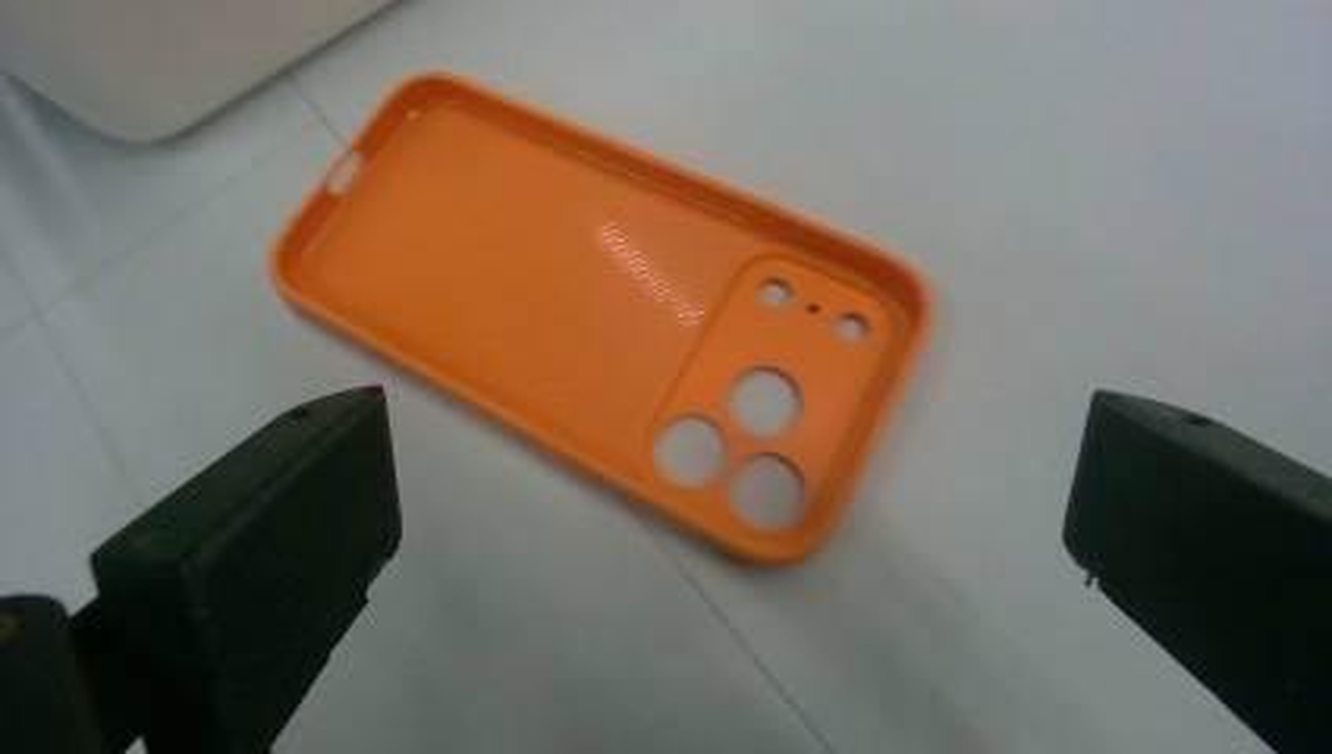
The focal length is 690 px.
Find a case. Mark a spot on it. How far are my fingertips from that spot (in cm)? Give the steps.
Where the fingertips would meet: pixel (718, 416), depth ~ 11.2 cm
Case: pixel (601, 378), depth ~ 16.3 cm
Forward = object depth - fingertip depth = 16.3 - 11.2 = 5.1 cm
Right of the fingertips ~ -2.4 cm
Down from the fingertips ~ -0.6 cm
Total distance = sqrt(forward**2 + right**2 + down**2) = sqrt(5.1**2 + (-2.4)**2 + (-0.6)**2) = 5.7 cm
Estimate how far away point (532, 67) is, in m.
0.195
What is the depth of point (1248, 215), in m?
0.165
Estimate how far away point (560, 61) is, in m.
0.195
